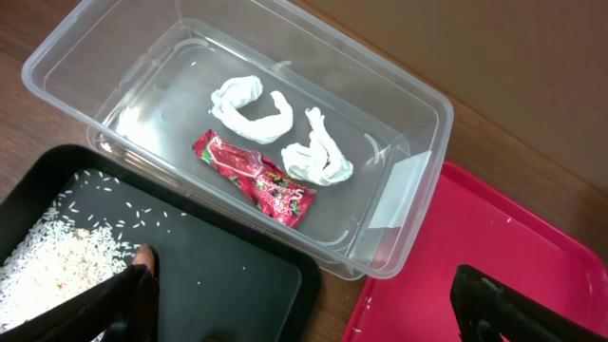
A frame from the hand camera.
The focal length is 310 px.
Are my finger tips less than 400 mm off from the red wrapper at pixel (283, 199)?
Yes.
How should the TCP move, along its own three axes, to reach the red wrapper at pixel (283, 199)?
Left: 0.8 in, down: 3.7 in, forward: 8.1 in.
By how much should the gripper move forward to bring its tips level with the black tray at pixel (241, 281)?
6.2 in.
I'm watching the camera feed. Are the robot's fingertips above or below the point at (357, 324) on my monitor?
Above.
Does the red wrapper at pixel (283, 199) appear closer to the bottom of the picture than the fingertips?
No.
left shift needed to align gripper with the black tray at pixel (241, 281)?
Yes.
